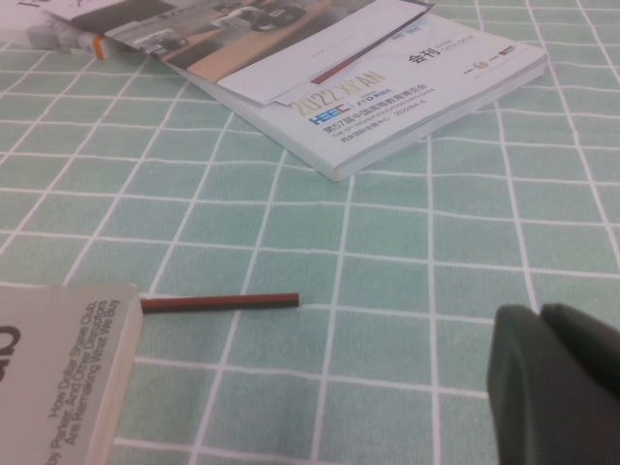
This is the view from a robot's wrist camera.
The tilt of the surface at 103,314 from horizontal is 2 degrees.
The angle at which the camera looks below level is 41 degrees.
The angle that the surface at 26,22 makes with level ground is 6 degrees.
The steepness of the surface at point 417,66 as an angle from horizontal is 1 degree.
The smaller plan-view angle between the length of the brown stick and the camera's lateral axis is 2 degrees.
